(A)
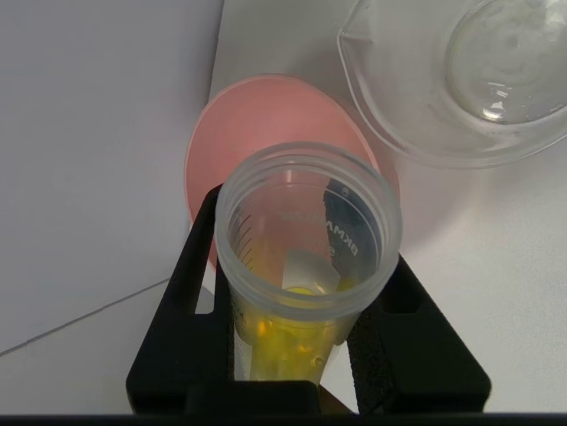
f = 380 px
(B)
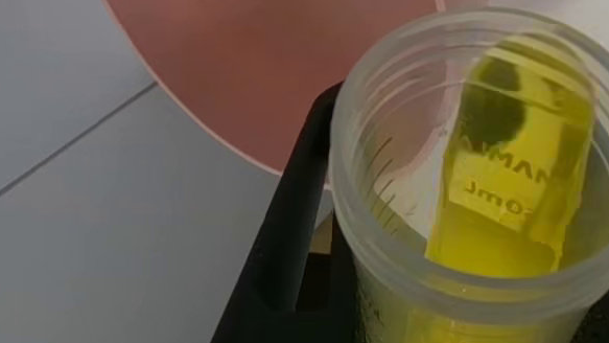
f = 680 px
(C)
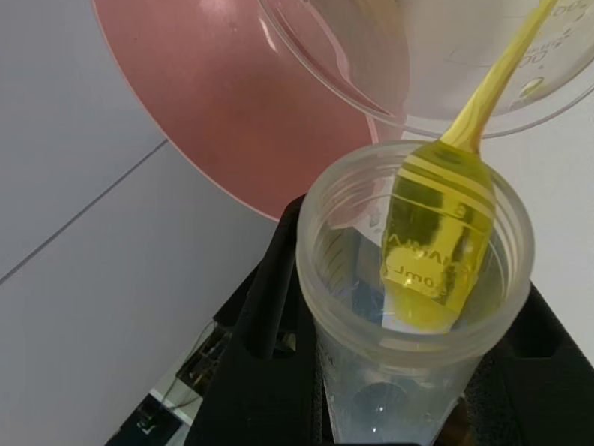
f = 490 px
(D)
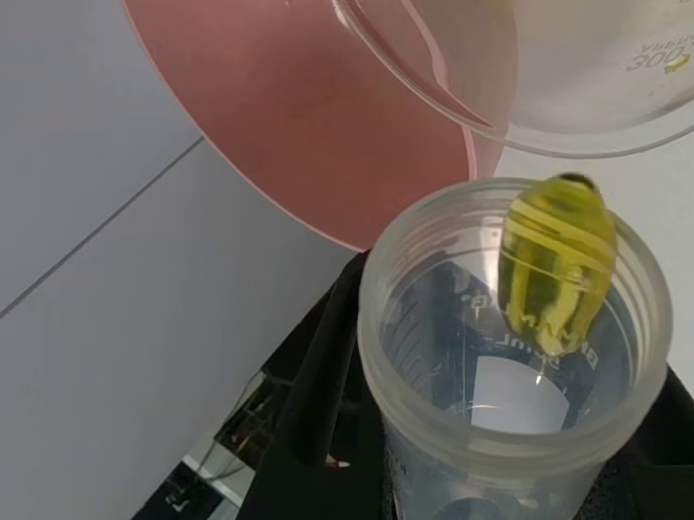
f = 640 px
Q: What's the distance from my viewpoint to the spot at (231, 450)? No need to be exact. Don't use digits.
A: two thousand two hundred sixty-two millimetres
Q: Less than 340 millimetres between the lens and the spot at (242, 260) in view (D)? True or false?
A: false
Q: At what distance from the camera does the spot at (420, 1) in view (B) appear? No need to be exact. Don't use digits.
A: two hundred forty-eight millimetres
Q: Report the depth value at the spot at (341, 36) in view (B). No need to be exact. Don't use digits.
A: two hundred sixty-nine millimetres
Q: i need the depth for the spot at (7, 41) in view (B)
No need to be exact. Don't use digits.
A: three hundred twenty-six millimetres
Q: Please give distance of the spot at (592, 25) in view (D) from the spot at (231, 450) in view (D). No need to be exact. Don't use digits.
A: two thousand two hundred thirty-three millimetres
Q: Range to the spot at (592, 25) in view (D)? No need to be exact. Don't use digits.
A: two hundred fourteen millimetres
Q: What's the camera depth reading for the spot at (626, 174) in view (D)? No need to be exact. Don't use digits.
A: two hundred forty-nine millimetres
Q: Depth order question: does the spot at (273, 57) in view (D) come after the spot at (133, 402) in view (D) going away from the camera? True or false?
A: false
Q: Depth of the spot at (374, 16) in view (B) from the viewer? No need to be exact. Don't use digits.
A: two hundred sixty-one millimetres
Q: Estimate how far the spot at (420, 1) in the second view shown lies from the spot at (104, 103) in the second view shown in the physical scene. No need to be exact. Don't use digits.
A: two hundred twenty-two millimetres
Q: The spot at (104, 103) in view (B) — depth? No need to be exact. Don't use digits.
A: four hundred three millimetres
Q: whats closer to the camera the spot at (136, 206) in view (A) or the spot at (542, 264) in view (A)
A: the spot at (542, 264) in view (A)
